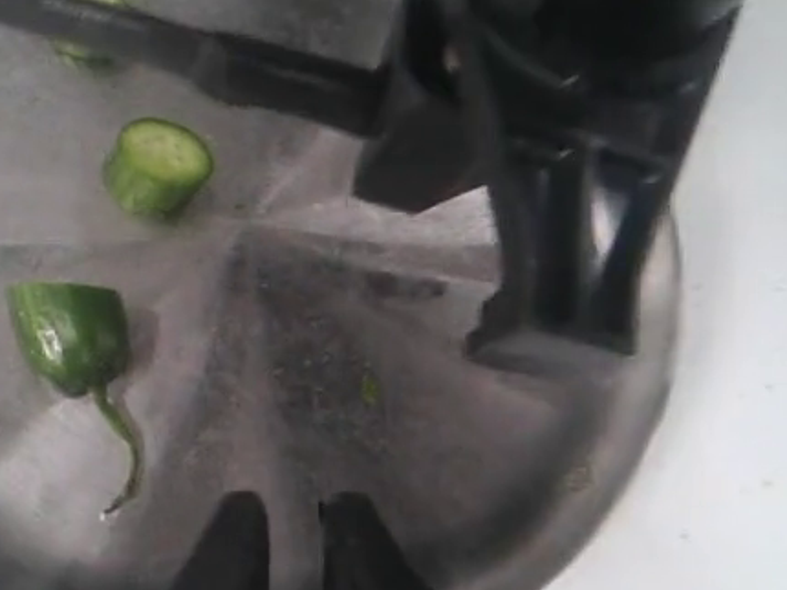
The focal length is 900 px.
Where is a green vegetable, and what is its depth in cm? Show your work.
Position in the image: (156, 167)
Opposite edges: (121, 207), (186, 128)
Span in the image = √((186 - 121)² + (207 - 128)²) = 102 px
Real span ≈ 3.0 cm
Depth = focal length · real span / span in the image = 900 · 3.0 / 102 = 26.5 cm
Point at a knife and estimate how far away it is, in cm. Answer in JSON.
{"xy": [299, 85], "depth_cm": 17.5}
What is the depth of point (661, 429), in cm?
25.9
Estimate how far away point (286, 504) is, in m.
0.231
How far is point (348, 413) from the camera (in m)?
0.245
